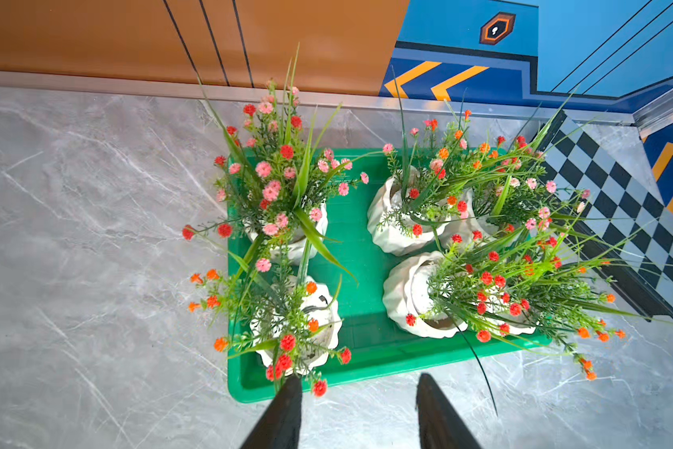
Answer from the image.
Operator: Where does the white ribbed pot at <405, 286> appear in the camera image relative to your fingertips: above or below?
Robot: above
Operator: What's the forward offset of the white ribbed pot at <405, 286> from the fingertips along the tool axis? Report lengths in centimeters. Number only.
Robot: 17.0
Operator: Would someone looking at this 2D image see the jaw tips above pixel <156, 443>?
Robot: yes
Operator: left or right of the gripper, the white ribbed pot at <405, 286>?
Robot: right
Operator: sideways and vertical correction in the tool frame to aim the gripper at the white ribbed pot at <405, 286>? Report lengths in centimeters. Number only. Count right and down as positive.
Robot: (4.6, 8.5)
